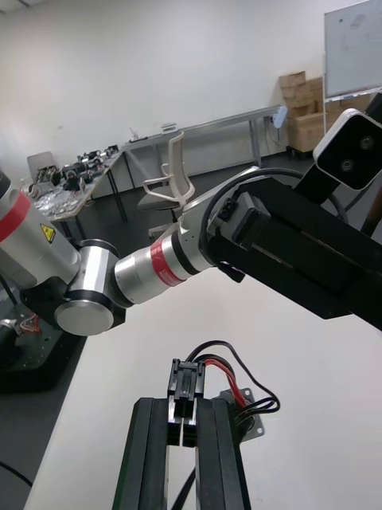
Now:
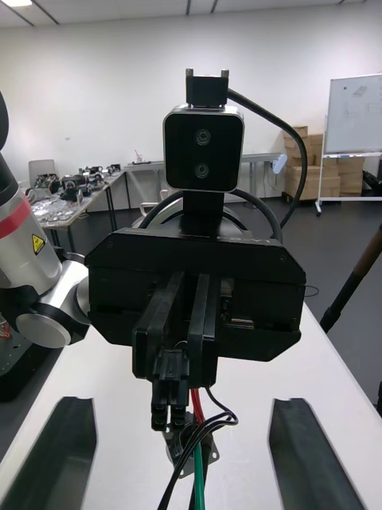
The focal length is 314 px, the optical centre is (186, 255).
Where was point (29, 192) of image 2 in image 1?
[33, 188]
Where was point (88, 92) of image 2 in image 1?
[72, 75]
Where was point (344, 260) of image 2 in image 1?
[359, 207]
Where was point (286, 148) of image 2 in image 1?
[285, 99]
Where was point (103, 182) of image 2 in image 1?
[103, 166]
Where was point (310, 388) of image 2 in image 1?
[333, 341]
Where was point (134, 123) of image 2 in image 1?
[124, 99]
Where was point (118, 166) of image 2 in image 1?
[115, 147]
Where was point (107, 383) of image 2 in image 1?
[134, 363]
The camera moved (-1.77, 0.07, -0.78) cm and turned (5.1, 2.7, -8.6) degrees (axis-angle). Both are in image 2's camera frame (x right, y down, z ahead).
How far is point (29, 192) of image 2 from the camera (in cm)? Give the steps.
In image 1: (33, 188)
Lens distortion: small
With the camera's turn undone = (33, 188) rotated by (-5.1, -2.7, 8.6) degrees = (27, 192)
Shift in x = 27 - 29 = -2 px, too small to triangulate
Depth by eye ≈ 291.5 cm
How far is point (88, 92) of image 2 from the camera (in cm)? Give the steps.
In image 1: (72, 75)
Lens distortion: small
With the camera's turn undone = (72, 75) rotated by (-5.1, -2.7, 8.6) degrees = (86, 93)
Shift in x = 86 - 88 = -2 px, too small to triangulate
Depth by eye ≈ 434.3 cm
